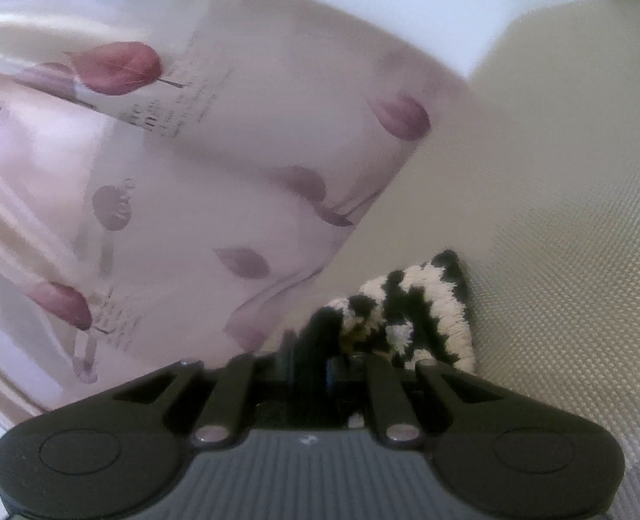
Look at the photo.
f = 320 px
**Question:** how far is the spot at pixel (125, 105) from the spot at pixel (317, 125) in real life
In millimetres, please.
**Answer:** About 233mm, straight-line.

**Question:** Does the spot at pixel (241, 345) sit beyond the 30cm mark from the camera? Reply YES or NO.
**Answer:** YES

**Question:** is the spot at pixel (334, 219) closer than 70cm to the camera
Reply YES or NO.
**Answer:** YES

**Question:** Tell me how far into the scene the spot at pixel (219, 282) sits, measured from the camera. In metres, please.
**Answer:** It's 0.492m away.

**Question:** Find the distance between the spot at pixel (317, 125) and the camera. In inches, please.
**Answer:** Close to 14.2in.

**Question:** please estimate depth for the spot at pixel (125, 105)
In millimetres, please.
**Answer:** It's 306mm away.

